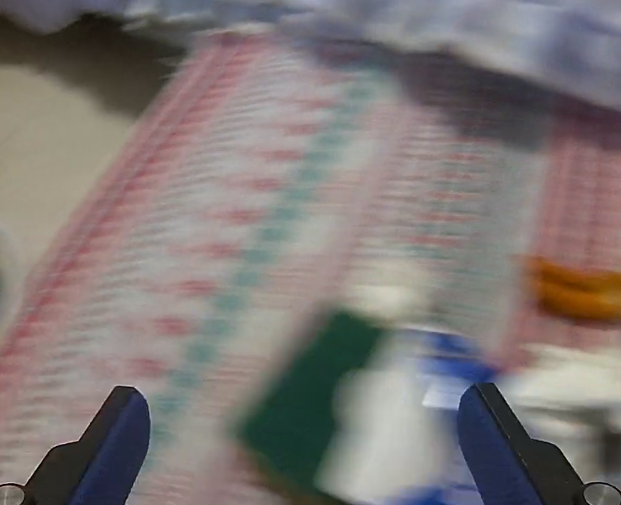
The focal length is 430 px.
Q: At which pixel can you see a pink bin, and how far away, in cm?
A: No pink bin in view, so I can't say.
Q: Which is nearest the camera out of the spot at 539,155 and the sponge located at 304,407?
A: the sponge located at 304,407
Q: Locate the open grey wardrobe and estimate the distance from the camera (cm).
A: I can't tell, because I don't see any open grey wardrobe.
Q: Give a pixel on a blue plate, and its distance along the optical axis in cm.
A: I don't see the blue plate anywhere in the frame.
